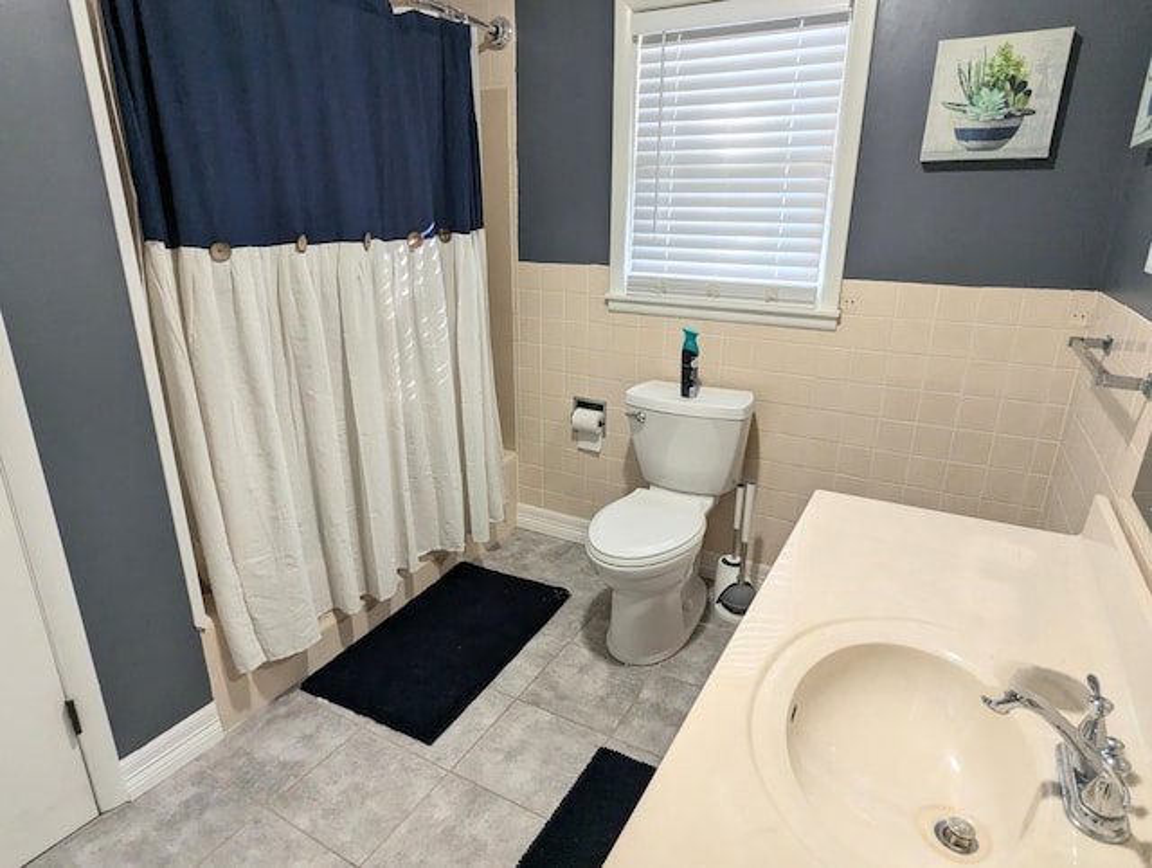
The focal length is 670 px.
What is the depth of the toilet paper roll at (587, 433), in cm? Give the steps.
Edge pixels: (587, 408), (587, 452)
Actual size ≈ 17.2 cm
Size in pixels = 452 − 408 = 44 px
Distance = focal length × actual size ÷ size in pixels = 670 × 17.2 ÷ 44 = 261.9 cm
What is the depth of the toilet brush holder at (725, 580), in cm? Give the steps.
Edge pixels: (727, 554), (717, 602)
Actual size ≈ 17.5 cm
Size in pixels = √((727 − 717)² + (602 − 554)²) = 49 px
Distance = focal length × actual size ÷ size in pixels = 670 × 17.5 ÷ 49 = 239.3 cm
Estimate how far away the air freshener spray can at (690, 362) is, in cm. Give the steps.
Edge pixels: (691, 327), (688, 397)
Actual size ≈ 23.1 cm
Size in pixels = √((691 − 688)² + (397 − 327)²) = 70 px
Distance = focal length × actual size ÷ size in pixels = 670 × 23.1 ÷ 70 = 221.1 cm
